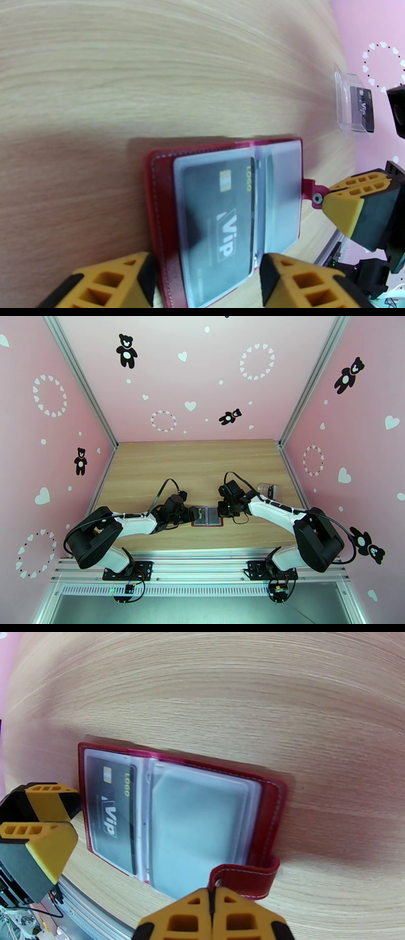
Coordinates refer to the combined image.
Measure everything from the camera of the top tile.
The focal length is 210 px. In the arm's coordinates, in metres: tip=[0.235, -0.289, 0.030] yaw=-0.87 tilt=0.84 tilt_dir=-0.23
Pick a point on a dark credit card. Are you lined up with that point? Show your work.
Dark credit card: at (217, 217)
Spot straight below the gripper: (193, 254)
Gap right in the picture ≈ 0.016 m
Gap up in the picture ≈ 0.017 m
Picture right, in the arm's axes = (cos(yaw), sin(yaw)) = (cos(-0.87), sin(-0.87)) = (0.645, -0.764)
Picture up, in the arm's axes = (-sin(yaw), cos(yaw)) = (0.764, 0.645)
Move = gap right * picture right + gap up * picture up = 0.016 * (0.645, -0.764) + 0.017 * (0.764, 0.645) = (0.023, -0.001) m
Goal = tip + move = (0.235, -0.289) + (0.023, -0.001) = (0.258, -0.290) m
Distance to move = sqrt(0.023^2 + (-0.001)^2) = 0.023 m
Lined up (within 0.02 m)? 0.023 >= 0.02, so no
